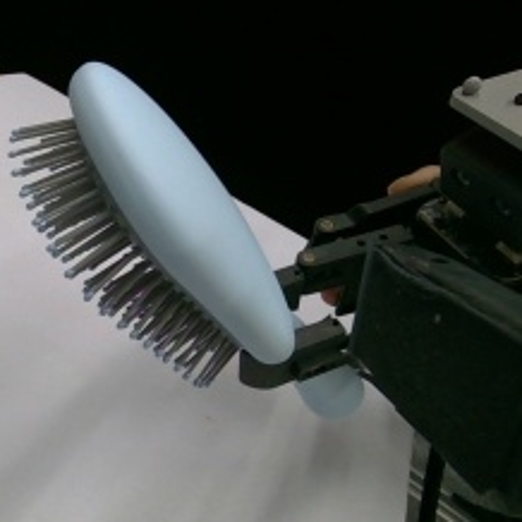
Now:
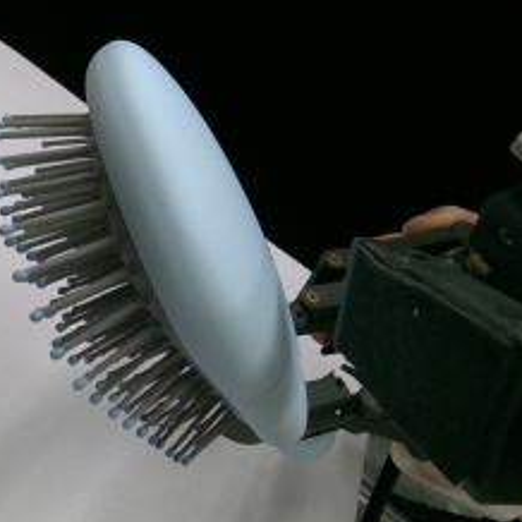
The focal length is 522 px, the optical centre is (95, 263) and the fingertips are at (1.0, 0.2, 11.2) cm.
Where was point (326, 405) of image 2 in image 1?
[324, 343]
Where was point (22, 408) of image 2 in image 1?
[73, 386]
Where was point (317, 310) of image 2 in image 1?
[313, 268]
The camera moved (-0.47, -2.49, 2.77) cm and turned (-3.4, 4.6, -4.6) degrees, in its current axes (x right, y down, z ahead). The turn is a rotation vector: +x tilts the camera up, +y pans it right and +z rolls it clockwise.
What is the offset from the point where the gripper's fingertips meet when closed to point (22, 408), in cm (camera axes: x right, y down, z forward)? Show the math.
In image 1: (73, 386)
Lens distortion: small
Corrected for the turn = (73, 386) rotated by (3.4, -4.6, 4.6) degrees = (23, 351)
Shift in y = 351 - 408 = -57 px
Pixels from centre = 351 - 263 = 88 px
Depth = (focal length · move down - pixels from centre · move ahead) / shift = (522 · (-2.49) - 88 · 2.77) / (-57) = (-1299.78 - 243.76) / (-57) = -1543.54 / (-57) = 27.1 cm
Right of the camera = (x - centre x) · depth / focal length = (22 - 95) · 27.1 / 522 = -3.8 cm
Down from the camera = (y - centre y) · depth / focal length = (408 - 263) · 27.1 / 522 = 7.5 cm
From the fingertips = (right, down, depth) - fingertips = (-3.8, 7.5, 27.1) - (1.0, 0.2, 11.2) = (-4.8, 7.3, 15.9) cm
Is that point where the fingertips would close? no
